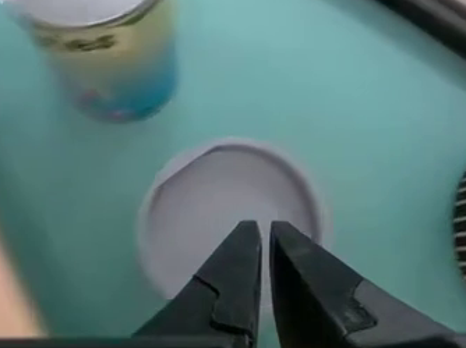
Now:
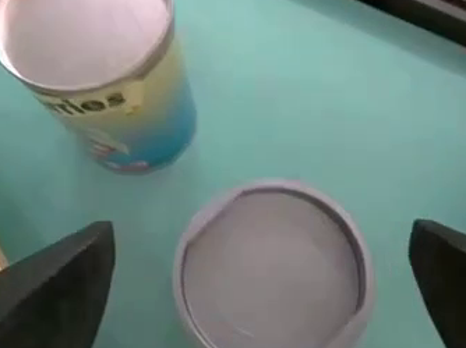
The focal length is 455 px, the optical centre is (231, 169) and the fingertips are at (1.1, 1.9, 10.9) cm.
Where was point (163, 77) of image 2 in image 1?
[152, 28]
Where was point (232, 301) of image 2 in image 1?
[192, 242]
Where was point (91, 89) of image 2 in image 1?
[80, 28]
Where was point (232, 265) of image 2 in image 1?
[196, 210]
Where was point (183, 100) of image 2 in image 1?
[167, 57]
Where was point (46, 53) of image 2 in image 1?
out of view
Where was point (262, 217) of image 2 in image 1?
[231, 171]
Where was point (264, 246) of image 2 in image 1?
[228, 197]
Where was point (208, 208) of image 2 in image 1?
[180, 157]
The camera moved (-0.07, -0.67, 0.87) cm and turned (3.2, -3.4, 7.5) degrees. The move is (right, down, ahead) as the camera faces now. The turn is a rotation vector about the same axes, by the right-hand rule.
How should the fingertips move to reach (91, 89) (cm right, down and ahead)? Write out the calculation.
Same point in image 1: (80, 28)
Lens distortion: small, but the shift is too small to rely on once the turn is undone
Depth by eye ~ 15.7 cm
Right of the camera = (x - centre x) * depth / focal length = (91 - 231) * 15.7 / 455 = -4.8 cm
Down from the camera = (y - centre y) * depth / focal length = (89 - 169) * 15.7 / 455 = -2.8 cm
From the fingertips = (right, down, depth) - fingertips = (-4.8, -2.8, 15.7) - (1.1, 1.9, 10.9) = (-5.9, -4.7, 4.8) cm
Between the fingers? no
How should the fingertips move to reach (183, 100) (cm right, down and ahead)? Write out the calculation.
Same point in image 1: (167, 57)
Lens distortion: small, but the shift is too small to rely on once the turn is undone
Depth by eye ~ 21.5 cm
Right of the camera = (x - centre x) * depth / focal length = (183 - 231) * 21.5 / 455 = -2.3 cm
Down from the camera = (y - centre y) * depth / focal length = (100 - 169) * 21.5 / 455 = -3.3 cm
From the fingertips = (right, down, depth) - fingertips = (-2.3, -3.3, 21.5) - (1.1, 1.9, 10.9) = (-3.4, -5.2, 10.6) cm
Between the fingers? no
